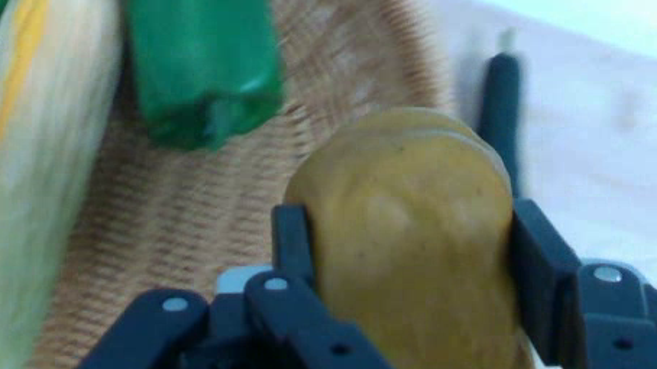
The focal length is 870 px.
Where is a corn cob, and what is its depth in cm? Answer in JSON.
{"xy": [25, 196], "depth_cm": 34.6}
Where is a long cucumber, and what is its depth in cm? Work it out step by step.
Pixel: (498, 102)
Endpoints: (478, 113), (520, 114)
Size in the image = √((520 − 478)² + (114 − 113)²) = 42 px
Physical size ≈ 1.9 cm
Depth = focal length × physical size / size in the image = 870 × 1.9 / 42 = 39.4 cm
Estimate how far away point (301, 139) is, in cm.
41.4
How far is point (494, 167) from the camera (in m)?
0.19
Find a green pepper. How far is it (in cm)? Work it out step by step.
Pixel: (204, 44)
Endpoints: (128, 52), (275, 33)
Size in the image = √((275 − 128)² + (52 − 33)²) = 148 px
Physical size ≈ 6.1 cm
Depth = focal length × physical size / size in the image = 870 × 6.1 / 148 = 35.9 cm
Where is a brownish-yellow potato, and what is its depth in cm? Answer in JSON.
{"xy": [416, 253], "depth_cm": 17.2}
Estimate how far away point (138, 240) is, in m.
0.40
